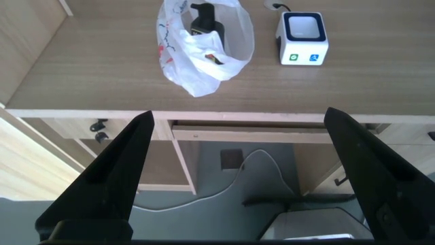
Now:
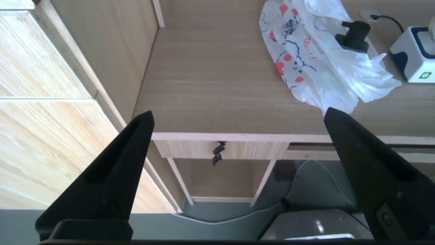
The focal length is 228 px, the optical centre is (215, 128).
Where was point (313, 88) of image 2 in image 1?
[174, 68]
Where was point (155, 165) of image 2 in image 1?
[64, 147]
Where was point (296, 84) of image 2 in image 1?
[165, 65]
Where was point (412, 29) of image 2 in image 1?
[285, 14]
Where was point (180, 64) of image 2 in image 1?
[75, 49]
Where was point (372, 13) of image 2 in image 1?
[275, 2]
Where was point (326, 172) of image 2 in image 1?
[272, 162]
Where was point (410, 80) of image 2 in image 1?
[282, 62]
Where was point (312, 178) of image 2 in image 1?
[258, 168]
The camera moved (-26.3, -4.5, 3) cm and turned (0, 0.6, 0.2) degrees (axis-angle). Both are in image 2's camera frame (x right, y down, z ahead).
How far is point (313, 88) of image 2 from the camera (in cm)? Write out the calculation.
In image 1: (174, 68)
Lens distortion: small
With the camera's turn undone = (174, 68) rotated by (0, -0.6, -0.2) degrees = (171, 68)
Disparity in x = 171 − 313 = -142 px
Pixels from centre = 171 − 215 = -44 px
Depth = (focal length × move right − pixels from centre × move ahead) ÷ disparity = (228 × (-26.3) − (-44) × 3) ÷ (-142) = (-5996.4 − (-132)) ÷ (-142) = -5864.4 ÷ (-142) = 41.3 cm
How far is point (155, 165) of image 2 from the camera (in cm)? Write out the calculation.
In image 1: (64, 147)
Lens distortion: small
With the camera's turn undone = (64, 147) rotated by (0, -0.6, -0.2) degrees = (61, 148)
Disparity in x = 61 − 155 = -94 px
Pixels from centre = 61 − 215 = -154 px
Depth = (focal length × move right − pixels from centre × move ahead) ÷ disparity = (228 × (-26.3) − (-154) × 3) ÷ (-94) = (-5996.4 − (-462)) ÷ (-94) = -5534.4 ÷ (-94) = 58.9 cm
